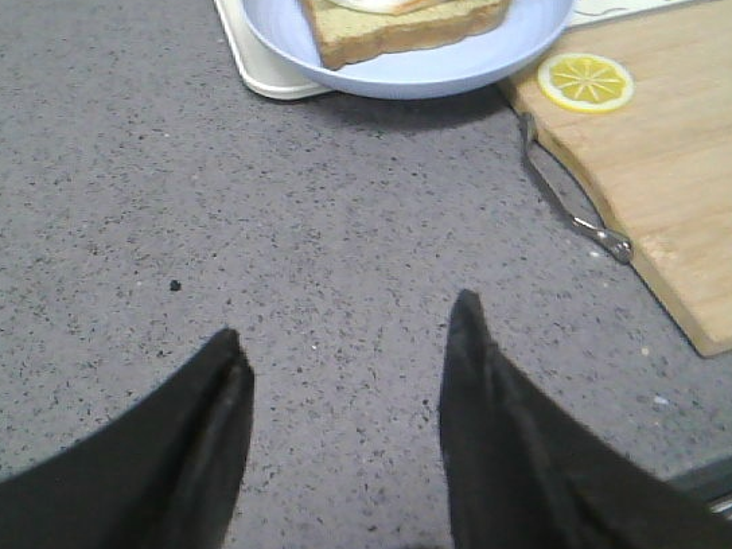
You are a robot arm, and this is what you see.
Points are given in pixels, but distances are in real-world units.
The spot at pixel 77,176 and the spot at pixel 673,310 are 33.5 cm apart.
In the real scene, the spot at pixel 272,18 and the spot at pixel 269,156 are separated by 11.5 cm, point to point.
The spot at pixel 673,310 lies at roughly 32.5 cm from the camera.
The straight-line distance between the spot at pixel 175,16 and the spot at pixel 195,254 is 23.8 cm.
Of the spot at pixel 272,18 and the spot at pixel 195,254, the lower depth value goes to the spot at pixel 195,254.
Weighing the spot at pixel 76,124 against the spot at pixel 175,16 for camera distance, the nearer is the spot at pixel 76,124.
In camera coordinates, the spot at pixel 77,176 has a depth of 39.0 cm.
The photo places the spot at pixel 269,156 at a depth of 39.6 cm.
